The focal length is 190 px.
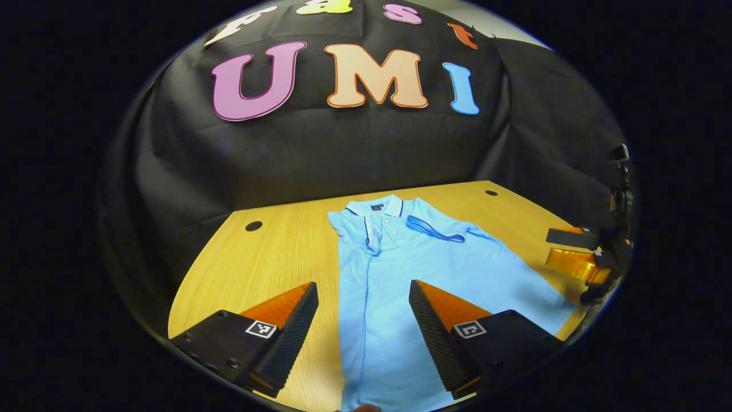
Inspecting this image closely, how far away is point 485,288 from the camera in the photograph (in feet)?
0.746

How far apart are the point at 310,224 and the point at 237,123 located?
41.9 centimetres

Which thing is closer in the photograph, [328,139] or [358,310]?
[358,310]

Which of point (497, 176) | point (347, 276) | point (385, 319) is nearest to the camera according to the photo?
point (385, 319)

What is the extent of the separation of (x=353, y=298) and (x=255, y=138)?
537 millimetres

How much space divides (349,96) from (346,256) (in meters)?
0.487

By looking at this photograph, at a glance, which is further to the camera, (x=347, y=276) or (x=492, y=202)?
(x=492, y=202)

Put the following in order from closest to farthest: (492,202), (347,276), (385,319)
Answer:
(385,319), (347,276), (492,202)

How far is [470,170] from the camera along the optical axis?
0.683 meters

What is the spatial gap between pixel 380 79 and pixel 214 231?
2.745ft

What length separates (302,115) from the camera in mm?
442

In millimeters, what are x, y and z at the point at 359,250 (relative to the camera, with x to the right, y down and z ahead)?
(-11, 89, 345)

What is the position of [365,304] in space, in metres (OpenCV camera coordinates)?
(0.001, 0.155, 0.231)

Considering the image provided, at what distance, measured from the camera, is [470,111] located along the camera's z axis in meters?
0.535

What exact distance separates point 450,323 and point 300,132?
1.856 feet

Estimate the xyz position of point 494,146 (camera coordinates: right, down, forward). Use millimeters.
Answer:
(585, -327, 630)

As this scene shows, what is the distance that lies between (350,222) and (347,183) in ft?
0.638

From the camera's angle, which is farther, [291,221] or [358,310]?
[291,221]

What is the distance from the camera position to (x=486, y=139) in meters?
0.622

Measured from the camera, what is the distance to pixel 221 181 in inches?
18.27

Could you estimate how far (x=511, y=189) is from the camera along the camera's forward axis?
65.9 cm

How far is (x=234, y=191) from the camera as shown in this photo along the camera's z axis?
503mm

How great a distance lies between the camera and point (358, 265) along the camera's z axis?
0.999 ft
